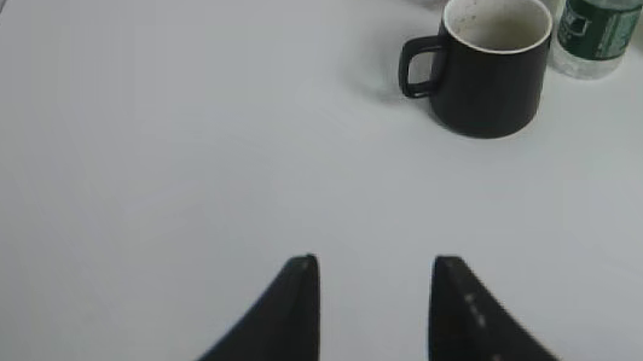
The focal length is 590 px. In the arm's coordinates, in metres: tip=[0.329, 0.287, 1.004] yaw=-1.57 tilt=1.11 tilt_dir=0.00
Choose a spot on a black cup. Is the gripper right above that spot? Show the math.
Black cup: pixel (493, 62)
Going straight down, the gripper lands: below the image
Gap right in the image ≈ 0.091 m
Gap up in the image ≈ 0.272 m
Image right, in the arm's axes = (cos(yaw), sin(yaw)) = (cos(-1.57), sin(-1.57)) = (0.001, -1.000)
Image up, in the arm's axes = (-sin(yaw), cos(yaw)) = (1.000, 0.001)
Move = gap right × image right + gap up × image up = 0.091 × (0.001, -1.000) + 0.272 × (1.000, 0.001) = (0.272, -0.091) m
New position = tip + move = (0.329, 0.287) + (0.272, -0.091) = (0.601, 0.196) m
Distance to move = √(0.272² + (-0.091)²) = 0.287 m
Lined up (within 0.02 m)? 0.287 ≥ 0.02, so no
